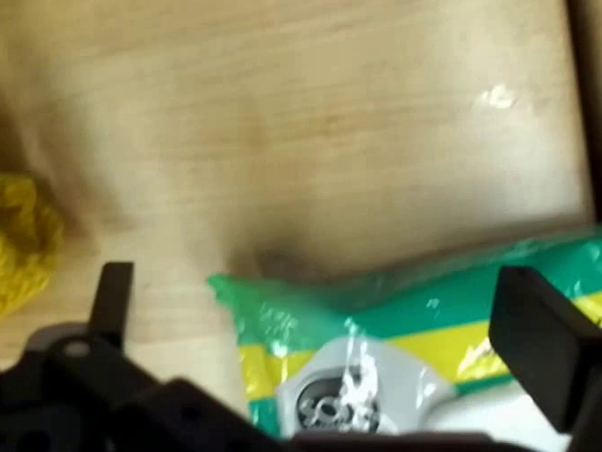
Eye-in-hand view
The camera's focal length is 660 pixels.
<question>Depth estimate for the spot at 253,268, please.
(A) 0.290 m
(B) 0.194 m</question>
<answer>A</answer>
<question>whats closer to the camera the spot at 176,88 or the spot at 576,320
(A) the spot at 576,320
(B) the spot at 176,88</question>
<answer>A</answer>
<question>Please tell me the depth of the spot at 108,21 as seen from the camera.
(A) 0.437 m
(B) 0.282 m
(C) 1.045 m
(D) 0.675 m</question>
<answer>B</answer>
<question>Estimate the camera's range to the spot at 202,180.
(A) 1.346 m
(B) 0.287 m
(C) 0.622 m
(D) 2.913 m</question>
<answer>B</answer>
